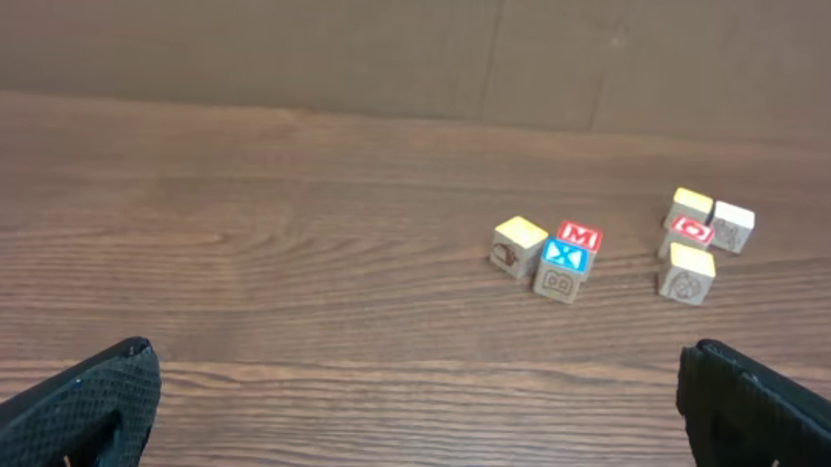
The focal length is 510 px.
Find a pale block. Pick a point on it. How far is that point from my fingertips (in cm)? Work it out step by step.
Where the fingertips would meet: at (409, 367), depth ≈ 9.5 cm
Pale block: at (517, 240), depth ≈ 37.2 cm
Ahead = object depth - fingertip depth = 37.2 - 9.5 = 27.7 cm
Right of the fingertips ≈ 7.7 cm
Down from the fingertips ≈ 0.5 cm
Distance = √(ahead² + right² + down²) = √(27.7² + 7.7² + 0.5²) = 28.8 cm
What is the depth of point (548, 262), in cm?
35.4
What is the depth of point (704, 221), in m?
0.442
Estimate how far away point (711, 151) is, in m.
0.635
